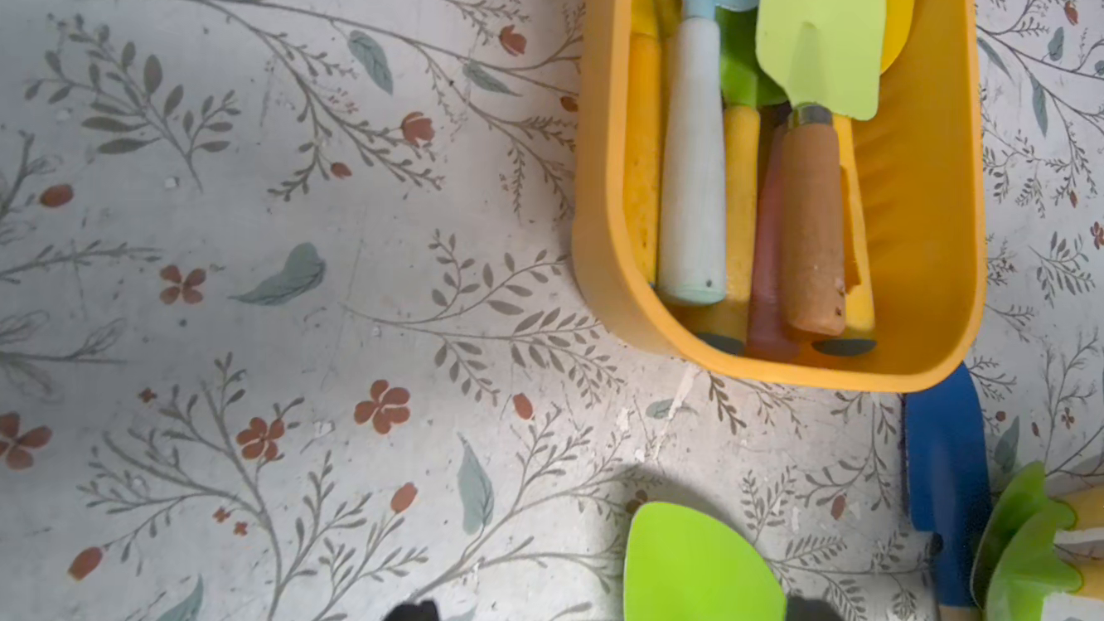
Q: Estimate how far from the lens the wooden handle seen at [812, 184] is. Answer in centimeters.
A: Around 21.5 cm.
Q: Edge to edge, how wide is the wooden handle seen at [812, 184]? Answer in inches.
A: About 0.9 in across.
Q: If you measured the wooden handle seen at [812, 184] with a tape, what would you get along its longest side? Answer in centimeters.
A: Somewhere around 8.0 cm.
